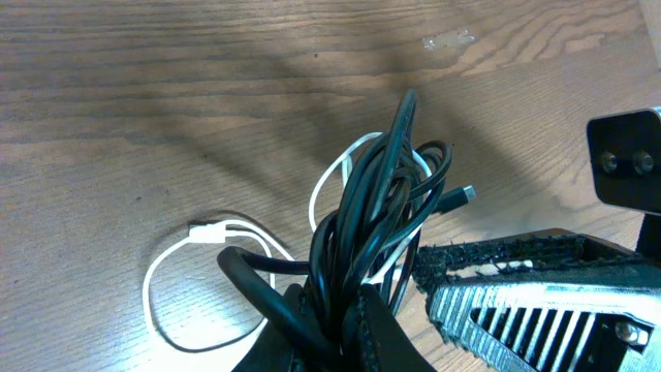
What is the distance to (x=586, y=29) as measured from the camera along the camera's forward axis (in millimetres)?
522

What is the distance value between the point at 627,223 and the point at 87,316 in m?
0.688

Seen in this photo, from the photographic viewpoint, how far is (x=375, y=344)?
62 mm

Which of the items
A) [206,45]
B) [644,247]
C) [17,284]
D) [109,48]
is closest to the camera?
[644,247]

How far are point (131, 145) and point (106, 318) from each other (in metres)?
0.121

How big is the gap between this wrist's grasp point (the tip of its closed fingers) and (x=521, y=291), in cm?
6.9

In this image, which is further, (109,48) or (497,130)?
(497,130)

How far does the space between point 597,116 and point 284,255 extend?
53.0cm

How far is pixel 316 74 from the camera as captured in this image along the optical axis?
312mm

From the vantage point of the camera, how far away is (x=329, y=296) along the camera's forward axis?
0.084 metres

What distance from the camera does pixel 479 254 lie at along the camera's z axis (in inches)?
6.12

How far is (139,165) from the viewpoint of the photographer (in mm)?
243

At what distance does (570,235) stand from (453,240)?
0.211m

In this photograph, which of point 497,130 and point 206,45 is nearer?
point 206,45

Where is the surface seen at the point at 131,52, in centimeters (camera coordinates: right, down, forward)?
(-15.0, -10.0, 24.8)

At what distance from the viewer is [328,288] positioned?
0.086m

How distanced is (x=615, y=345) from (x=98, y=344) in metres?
0.279

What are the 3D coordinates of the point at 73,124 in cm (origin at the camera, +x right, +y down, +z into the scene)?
(-17.8, -4.2, 22.8)

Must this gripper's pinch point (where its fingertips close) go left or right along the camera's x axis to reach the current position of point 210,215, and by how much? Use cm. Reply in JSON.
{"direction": "left", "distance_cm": 9.4}

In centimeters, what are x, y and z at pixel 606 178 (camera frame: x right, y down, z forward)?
(12.2, -0.4, 14.8)

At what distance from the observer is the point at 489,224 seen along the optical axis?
0.387 meters

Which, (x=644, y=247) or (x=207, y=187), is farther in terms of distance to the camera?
(x=207, y=187)

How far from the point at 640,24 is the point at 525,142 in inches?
16.71

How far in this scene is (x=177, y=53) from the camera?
261 mm

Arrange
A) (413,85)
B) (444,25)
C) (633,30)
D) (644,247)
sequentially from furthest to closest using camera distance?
(633,30) → (444,25) → (413,85) → (644,247)

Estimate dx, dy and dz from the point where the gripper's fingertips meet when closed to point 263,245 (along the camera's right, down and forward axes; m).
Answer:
(-0.056, 0.015, 0.180)

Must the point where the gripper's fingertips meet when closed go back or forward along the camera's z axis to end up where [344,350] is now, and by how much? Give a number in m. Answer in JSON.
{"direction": "back", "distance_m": 0.033}
